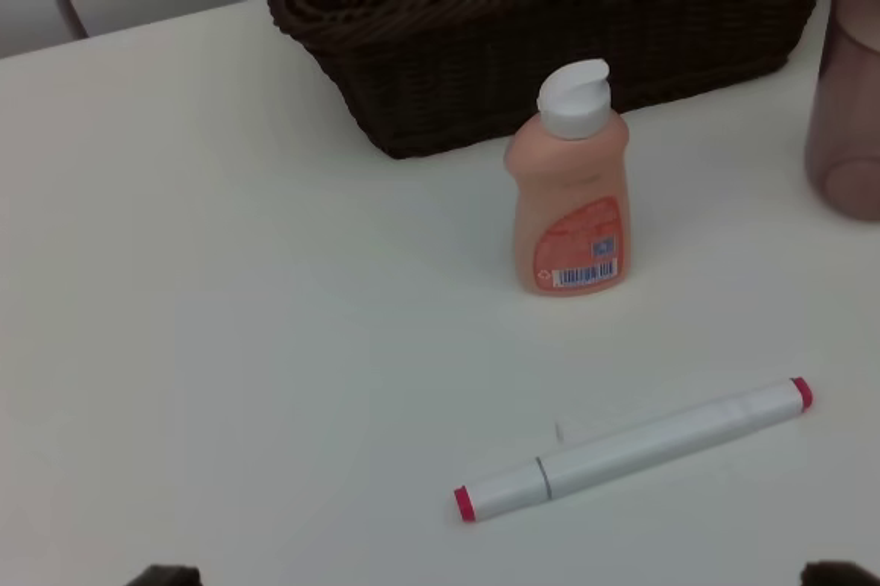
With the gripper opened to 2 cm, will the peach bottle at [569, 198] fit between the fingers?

no

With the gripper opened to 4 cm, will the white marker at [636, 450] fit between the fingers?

yes

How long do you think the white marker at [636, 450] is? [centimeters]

Roughly 15.6 cm.

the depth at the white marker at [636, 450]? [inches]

It's about 15.1 in away.

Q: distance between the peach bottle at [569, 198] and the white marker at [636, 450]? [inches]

Best guess: 4.4 in.

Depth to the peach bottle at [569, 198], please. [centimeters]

Maybe 39.5 cm.

